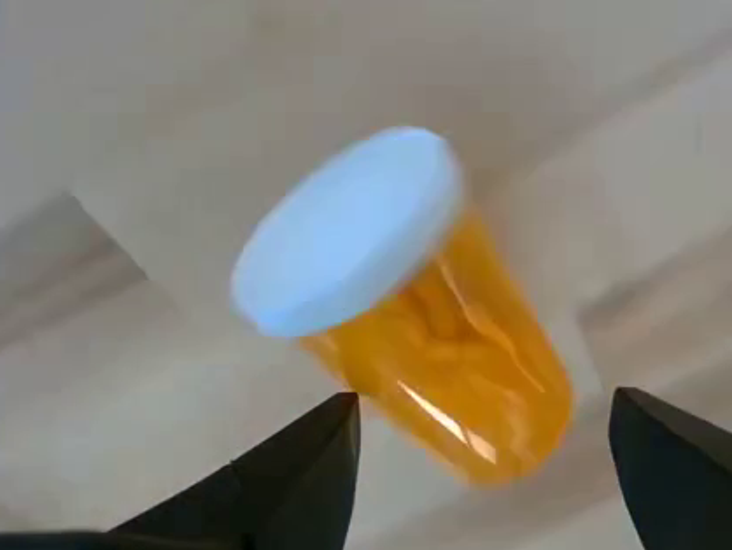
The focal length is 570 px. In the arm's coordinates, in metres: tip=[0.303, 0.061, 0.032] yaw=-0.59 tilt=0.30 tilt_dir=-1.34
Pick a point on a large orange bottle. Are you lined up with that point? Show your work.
Large orange bottle: pixel (417, 307)
Spot straight below the gripper: (479, 394)
Offset right in the image ≈ -0.010 m
Offset up in the image ≈ 0.017 m
Image right, in the arm's axes = (cos(yaw), sin(yaw)) = (cos(-0.59), sin(-0.59)) = (0.831, -0.556)
Image up, in the arm's axes = (-sin(yaw), cos(yaw)) = (0.556, 0.831)
Move = offset right · image right + offset up · image up = -0.010 · (0.831, -0.556) + 0.017 · (0.556, 0.831) = (0.001, 0.020) m
Goal = tip + move = (0.303, 0.061) + (0.001, 0.020) = (0.304, 0.081) m
Length of the move = √(0.001² + 0.020²) = 0.02002 m
Lined up (within 0.02 m)? 0.02002 ≥ 0.02, so no
